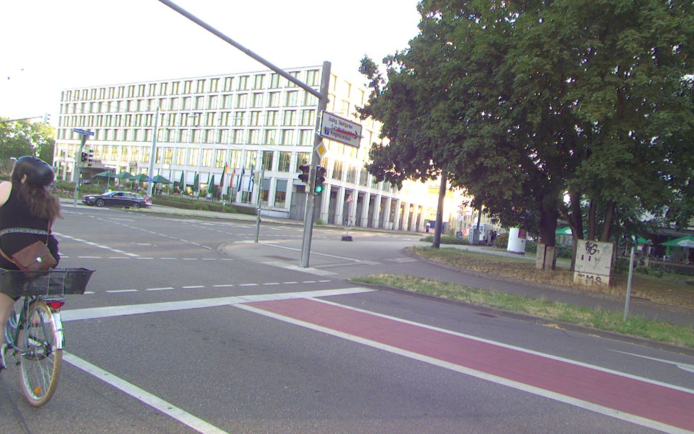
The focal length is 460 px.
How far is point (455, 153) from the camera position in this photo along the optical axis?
46.2 ft

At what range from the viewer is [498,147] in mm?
14239

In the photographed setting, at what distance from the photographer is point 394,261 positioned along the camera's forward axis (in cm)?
1900

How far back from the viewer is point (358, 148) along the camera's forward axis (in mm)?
15709

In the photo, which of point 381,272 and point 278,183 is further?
point 278,183

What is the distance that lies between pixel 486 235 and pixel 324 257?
38608mm

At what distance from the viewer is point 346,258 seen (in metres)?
18.4

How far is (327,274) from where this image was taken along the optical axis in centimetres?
1405

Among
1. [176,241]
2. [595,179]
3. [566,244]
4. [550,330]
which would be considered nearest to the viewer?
[550,330]

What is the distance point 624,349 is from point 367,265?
9940mm

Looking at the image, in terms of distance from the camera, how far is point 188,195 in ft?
256

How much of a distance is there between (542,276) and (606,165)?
5.73 m

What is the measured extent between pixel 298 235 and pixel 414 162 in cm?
1531

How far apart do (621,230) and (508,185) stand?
2629 cm

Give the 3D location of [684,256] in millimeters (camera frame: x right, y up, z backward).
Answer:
(29615, -3331, -37719)

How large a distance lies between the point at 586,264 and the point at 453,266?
4.93 m

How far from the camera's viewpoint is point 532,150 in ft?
49.8

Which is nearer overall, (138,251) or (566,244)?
(138,251)

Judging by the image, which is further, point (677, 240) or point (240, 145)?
point (240, 145)

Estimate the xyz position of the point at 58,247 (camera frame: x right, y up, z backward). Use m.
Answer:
(-2.10, -0.22, -3.52)

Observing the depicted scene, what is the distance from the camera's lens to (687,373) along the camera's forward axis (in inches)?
254

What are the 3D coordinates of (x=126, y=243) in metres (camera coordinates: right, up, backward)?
(-7.20, -0.84, -15.60)

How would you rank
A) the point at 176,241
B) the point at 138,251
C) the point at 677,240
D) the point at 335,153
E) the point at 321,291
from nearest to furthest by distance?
the point at 321,291, the point at 138,251, the point at 176,241, the point at 677,240, the point at 335,153
